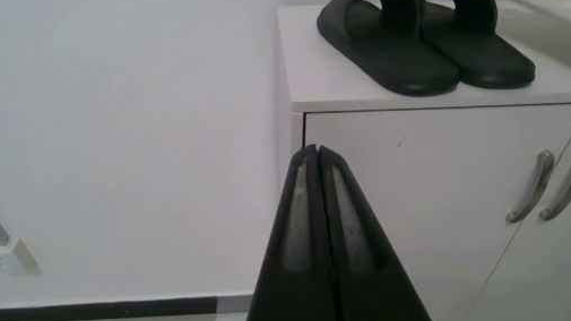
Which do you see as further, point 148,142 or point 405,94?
point 148,142

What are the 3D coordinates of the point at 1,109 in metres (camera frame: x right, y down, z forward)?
(-0.412, -0.075, 0.531)

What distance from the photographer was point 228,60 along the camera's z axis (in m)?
0.518

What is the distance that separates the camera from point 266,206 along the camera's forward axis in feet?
2.192

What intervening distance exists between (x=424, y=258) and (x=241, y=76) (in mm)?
342

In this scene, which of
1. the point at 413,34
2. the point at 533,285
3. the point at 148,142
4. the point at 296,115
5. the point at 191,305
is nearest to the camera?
the point at 296,115

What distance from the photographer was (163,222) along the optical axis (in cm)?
67.1

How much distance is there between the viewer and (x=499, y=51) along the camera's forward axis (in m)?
0.311

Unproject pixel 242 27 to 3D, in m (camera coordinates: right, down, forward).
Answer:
(-0.058, -0.178, 0.497)

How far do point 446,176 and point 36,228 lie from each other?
0.690 meters

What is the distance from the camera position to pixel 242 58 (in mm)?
517

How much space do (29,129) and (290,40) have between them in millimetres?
438

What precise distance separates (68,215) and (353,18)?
58.1cm

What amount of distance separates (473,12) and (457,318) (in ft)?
1.218

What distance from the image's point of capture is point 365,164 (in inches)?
11.95

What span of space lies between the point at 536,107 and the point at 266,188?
43.5 centimetres

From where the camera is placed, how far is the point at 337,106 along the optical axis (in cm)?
26.9

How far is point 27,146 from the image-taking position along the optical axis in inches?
22.24

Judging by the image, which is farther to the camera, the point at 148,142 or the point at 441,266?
the point at 148,142

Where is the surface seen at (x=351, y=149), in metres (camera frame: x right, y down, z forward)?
(0.052, -0.008, 0.292)

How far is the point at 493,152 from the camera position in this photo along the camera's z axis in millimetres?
310

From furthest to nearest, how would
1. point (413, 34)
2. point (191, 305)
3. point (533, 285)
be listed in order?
point (191, 305) > point (533, 285) > point (413, 34)
